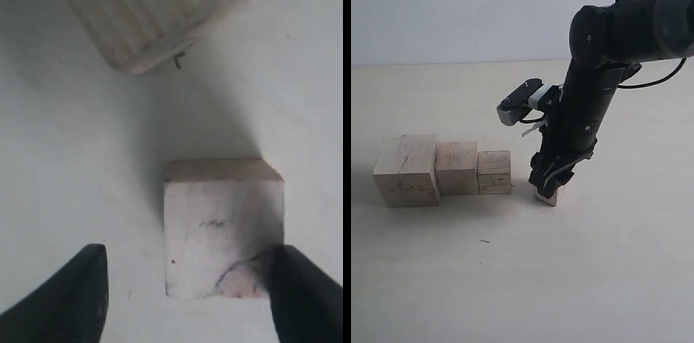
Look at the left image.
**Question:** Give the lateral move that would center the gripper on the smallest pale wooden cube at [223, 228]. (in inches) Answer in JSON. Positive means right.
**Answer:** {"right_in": 0.5}

